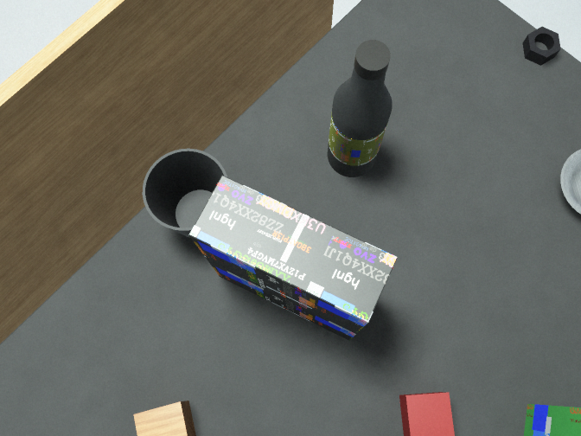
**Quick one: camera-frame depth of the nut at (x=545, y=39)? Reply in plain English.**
77.2 cm, roughly.

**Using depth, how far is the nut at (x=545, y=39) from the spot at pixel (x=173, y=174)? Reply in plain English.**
approx 50.0 cm

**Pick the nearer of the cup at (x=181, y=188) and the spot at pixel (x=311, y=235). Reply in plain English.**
the spot at pixel (x=311, y=235)

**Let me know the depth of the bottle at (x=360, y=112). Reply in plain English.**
58.3 cm, roughly.

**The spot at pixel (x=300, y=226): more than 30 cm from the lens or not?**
Yes.

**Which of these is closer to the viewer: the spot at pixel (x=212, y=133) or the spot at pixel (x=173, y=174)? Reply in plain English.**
The closer one is the spot at pixel (x=173, y=174).

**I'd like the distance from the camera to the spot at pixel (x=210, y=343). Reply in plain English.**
It's 68.5 cm away.

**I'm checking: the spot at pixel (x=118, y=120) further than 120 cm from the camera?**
No.

